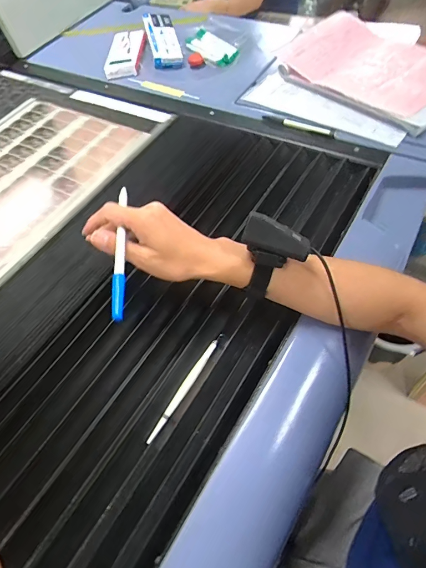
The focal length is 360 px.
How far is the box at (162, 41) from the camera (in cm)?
84.5
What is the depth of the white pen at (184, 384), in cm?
42.8
